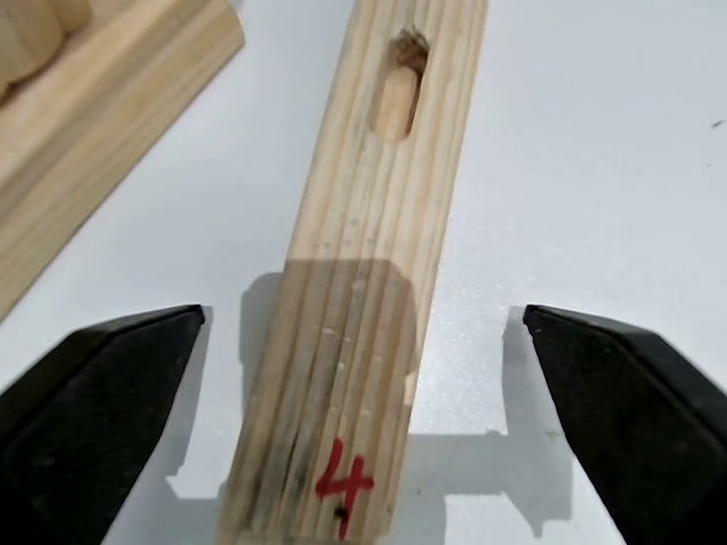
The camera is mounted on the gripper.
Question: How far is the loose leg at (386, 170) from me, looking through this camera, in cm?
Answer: About 9.5 cm.

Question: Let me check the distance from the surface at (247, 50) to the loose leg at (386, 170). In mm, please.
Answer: About 79 mm.

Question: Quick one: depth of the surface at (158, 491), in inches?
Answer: About 3.8 in.

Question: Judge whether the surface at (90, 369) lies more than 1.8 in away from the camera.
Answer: Yes.

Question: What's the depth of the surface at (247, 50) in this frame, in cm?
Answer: About 12.5 cm.

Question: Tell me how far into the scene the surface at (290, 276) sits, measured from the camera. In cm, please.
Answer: About 8.8 cm.

